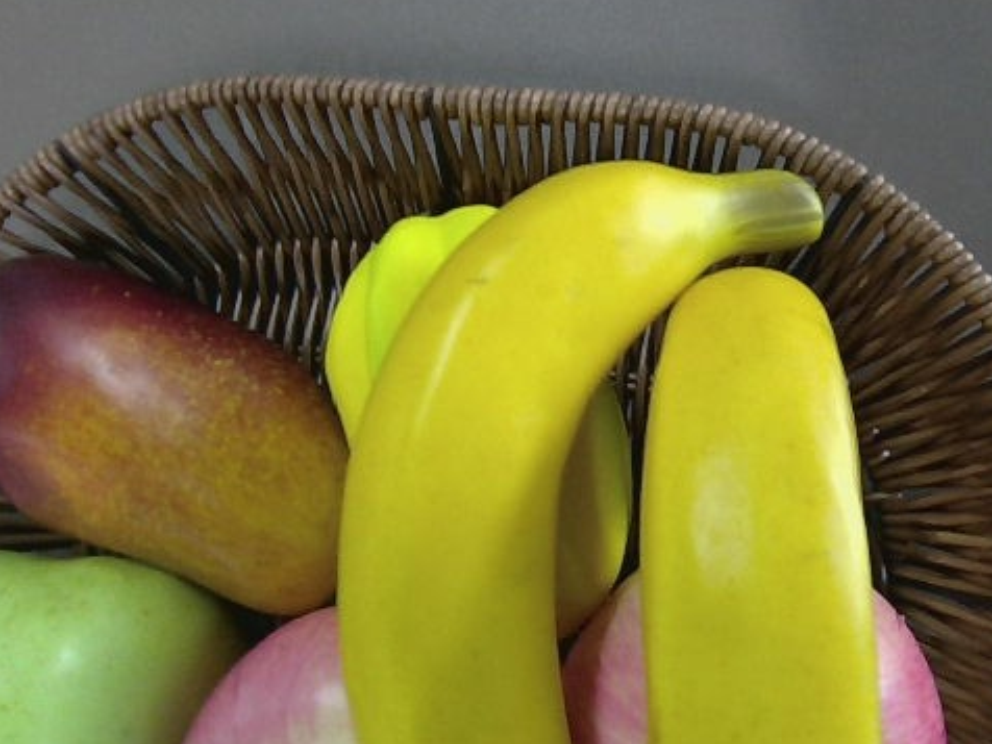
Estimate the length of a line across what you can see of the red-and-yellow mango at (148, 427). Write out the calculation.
Actual size ≈ 6.1 cm
Endpoints: (102, 547), (197, 305)
Apparent size = sqrt((197 - 102)^2 + (547 - 305)^2) = 260 px
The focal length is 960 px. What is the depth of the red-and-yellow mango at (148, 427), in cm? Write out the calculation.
Distance = focal length * actual size / apparent size = 960 * 6.1 / 260 = 22.5 cm
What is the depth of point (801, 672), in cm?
12.9
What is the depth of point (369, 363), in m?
0.210
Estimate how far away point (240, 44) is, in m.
0.290
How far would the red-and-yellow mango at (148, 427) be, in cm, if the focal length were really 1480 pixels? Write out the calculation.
Distance = focal length * actual size / apparent size = 1480 * 6.1 / 260 = 34.7 cm
